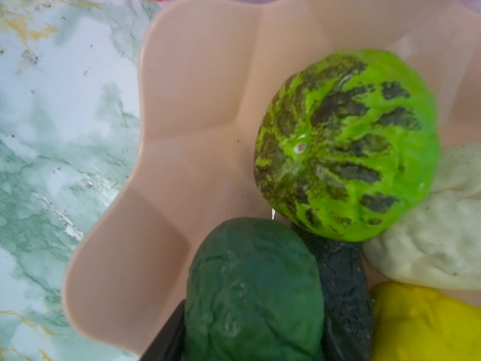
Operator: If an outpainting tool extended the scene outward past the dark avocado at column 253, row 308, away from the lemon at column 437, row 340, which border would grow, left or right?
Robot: Left
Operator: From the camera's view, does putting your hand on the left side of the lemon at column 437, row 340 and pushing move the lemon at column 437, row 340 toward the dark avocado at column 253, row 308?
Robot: No
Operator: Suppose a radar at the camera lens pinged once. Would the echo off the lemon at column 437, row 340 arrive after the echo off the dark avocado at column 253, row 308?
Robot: Yes
